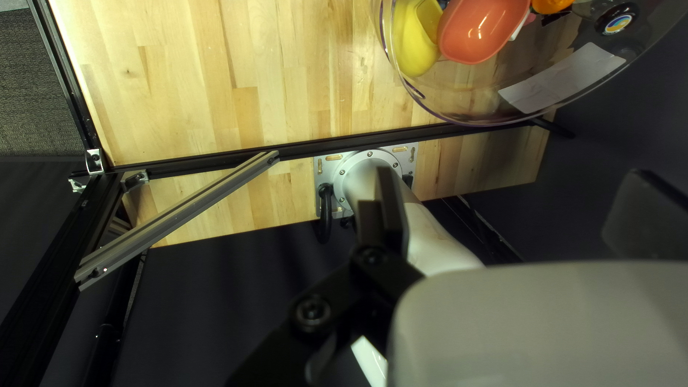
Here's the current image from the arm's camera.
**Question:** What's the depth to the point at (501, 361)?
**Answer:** The camera is 6.2 cm from the point at (501, 361).

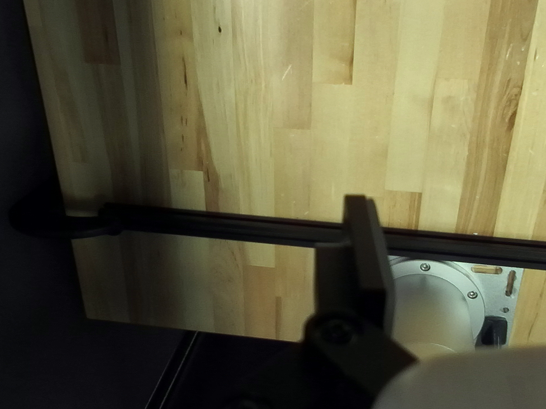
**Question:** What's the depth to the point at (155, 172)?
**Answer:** The camera is 59.9 cm from the point at (155, 172).

